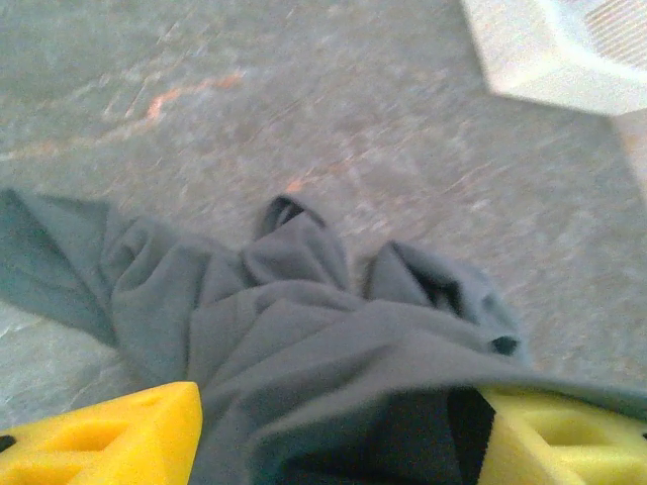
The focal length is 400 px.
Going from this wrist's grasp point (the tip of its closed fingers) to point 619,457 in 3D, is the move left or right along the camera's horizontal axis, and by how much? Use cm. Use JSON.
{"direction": "right", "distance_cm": 4.2}

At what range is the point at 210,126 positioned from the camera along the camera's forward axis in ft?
0.966

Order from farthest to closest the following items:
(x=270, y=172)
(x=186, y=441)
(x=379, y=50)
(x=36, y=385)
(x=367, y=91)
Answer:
(x=379, y=50) > (x=367, y=91) > (x=270, y=172) > (x=36, y=385) > (x=186, y=441)

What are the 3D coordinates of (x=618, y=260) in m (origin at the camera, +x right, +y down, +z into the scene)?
(0.373, 0.021, 0.490)

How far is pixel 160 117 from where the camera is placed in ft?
0.915

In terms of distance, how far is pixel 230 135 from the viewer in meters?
0.300

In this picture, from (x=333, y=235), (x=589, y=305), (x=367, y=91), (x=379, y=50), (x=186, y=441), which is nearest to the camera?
(x=186, y=441)

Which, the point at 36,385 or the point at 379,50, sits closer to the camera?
the point at 36,385

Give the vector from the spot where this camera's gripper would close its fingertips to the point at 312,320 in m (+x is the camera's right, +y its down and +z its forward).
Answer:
(-0.004, 0.006, 0.115)

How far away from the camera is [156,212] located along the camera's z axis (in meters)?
0.259

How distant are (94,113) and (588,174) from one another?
56.7cm

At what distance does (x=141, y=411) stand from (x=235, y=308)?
146mm

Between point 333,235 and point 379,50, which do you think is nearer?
point 333,235

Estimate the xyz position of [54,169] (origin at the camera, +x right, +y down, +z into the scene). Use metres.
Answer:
(-0.161, -0.045, 0.239)

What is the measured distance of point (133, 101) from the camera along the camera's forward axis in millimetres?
274

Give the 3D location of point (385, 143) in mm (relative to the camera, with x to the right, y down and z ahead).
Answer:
(62, -93, 370)

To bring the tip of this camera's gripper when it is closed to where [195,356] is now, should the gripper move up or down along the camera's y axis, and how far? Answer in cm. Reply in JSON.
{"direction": "down", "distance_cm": 2.6}

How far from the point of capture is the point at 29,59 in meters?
0.251

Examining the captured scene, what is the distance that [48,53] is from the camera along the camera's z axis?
0.257 meters

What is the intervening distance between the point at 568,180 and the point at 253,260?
442 mm

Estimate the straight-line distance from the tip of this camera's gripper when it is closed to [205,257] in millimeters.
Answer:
150

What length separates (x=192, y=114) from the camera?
0.291 m

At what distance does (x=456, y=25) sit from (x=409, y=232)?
11.85 inches

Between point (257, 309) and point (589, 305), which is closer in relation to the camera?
point (257, 309)

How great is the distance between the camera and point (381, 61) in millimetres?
402

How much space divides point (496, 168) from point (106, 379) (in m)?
0.412
